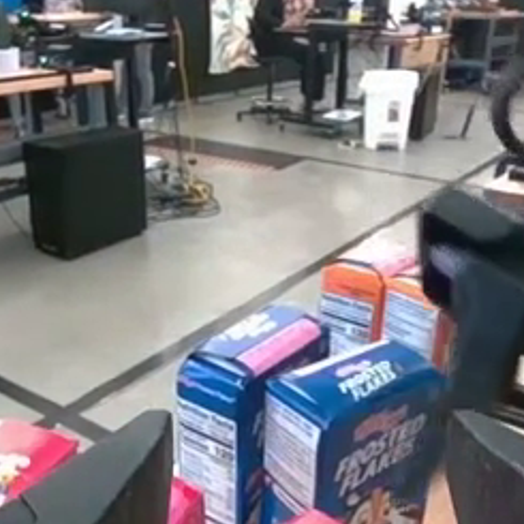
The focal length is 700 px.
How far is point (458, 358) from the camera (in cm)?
22.4
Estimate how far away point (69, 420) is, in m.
2.269
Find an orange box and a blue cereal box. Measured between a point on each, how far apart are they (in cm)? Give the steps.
Orange box: pixel (377, 257), depth: about 43.4 cm
Blue cereal box: pixel (274, 341), depth: about 32.9 cm
Gap in the image plane: about 8.3 cm
Depth gap = 43.4 - 32.9 = 10.5 cm
Distance = sqrt(gap in the image plane^2 + depth gap^2) = sqrt(8.3^2 + 10.5^2) = 13.4 cm
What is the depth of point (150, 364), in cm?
260.6
